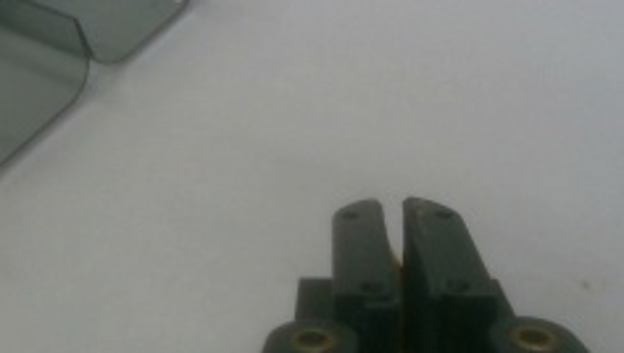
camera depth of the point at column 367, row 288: 7.8 cm
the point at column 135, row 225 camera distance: 16.5 cm
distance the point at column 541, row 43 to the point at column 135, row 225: 16.0 cm
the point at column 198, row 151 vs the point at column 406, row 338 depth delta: 9.4 cm
